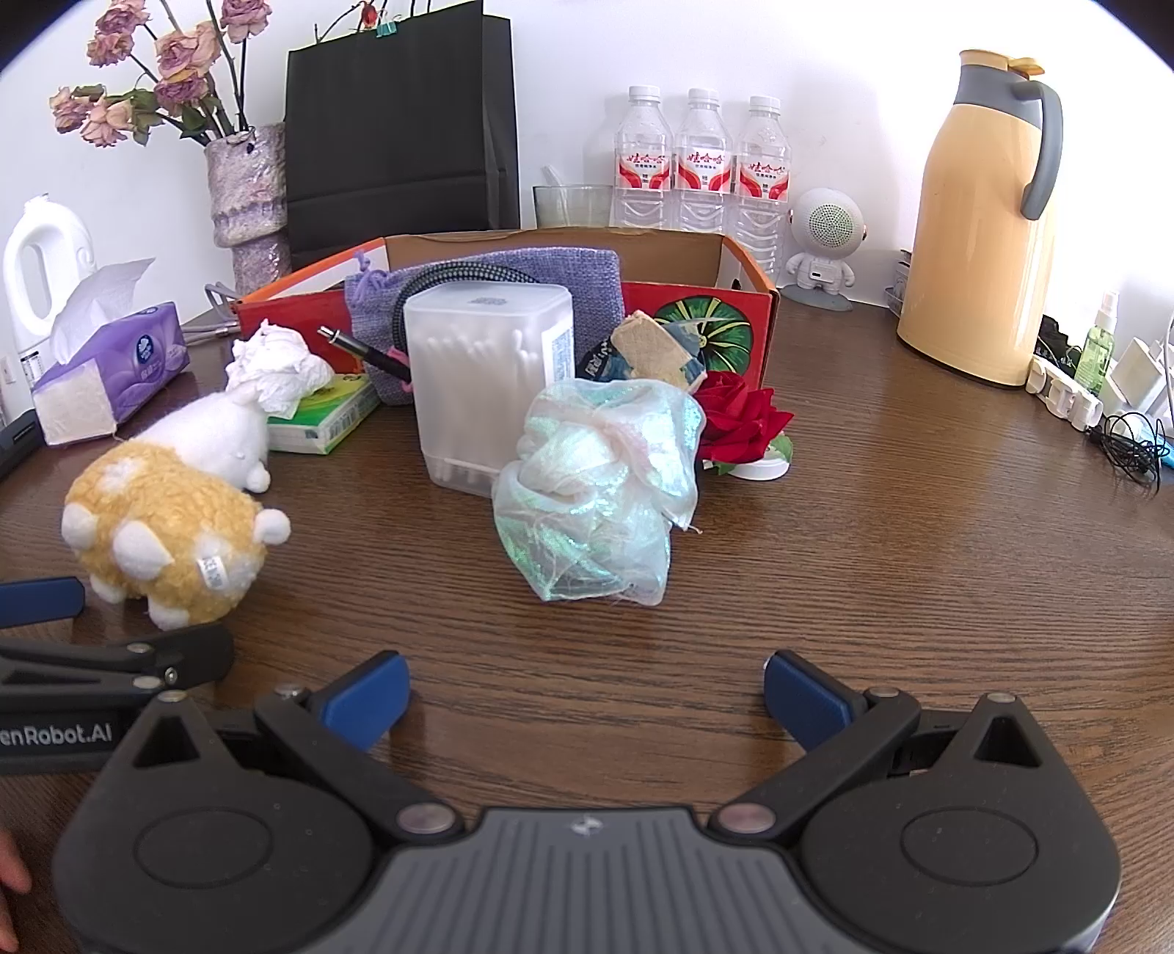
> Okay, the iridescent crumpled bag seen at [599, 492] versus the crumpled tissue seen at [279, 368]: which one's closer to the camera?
That's the iridescent crumpled bag.
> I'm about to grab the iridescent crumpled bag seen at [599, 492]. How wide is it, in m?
0.063 m or so.
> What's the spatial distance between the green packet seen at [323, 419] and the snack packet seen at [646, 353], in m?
Estimated: 0.166 m.
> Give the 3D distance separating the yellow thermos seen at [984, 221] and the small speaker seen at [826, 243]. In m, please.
I get 0.193 m.
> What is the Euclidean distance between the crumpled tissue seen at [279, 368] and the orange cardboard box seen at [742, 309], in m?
Roughly 0.239 m.
